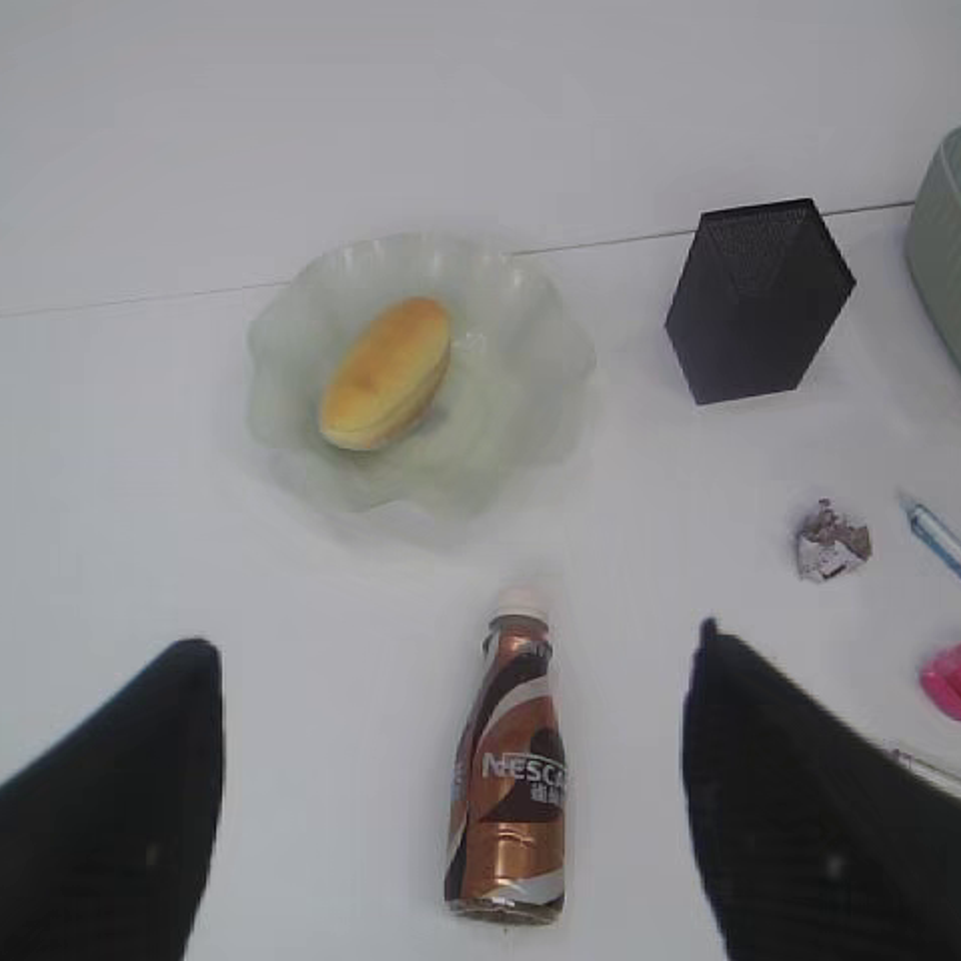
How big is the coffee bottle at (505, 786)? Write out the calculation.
True span ~ 16.5 cm
Edge pixels: (503, 921), (510, 591)
Apparent span = sqrt((510 - 503)**2 + (921 - 591)**2) = 330 px
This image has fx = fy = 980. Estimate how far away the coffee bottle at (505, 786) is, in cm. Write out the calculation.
Depth = focal length * true span / apparent span = 980 * 16.5 / 330 = 49.0 cm
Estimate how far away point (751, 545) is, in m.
0.61
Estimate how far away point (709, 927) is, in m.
0.50
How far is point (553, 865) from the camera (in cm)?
46.7
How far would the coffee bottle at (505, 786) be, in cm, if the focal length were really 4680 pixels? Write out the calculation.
Depth = focal length * true span / apparent span = 4680 * 16.5 / 330 = 234.0 cm
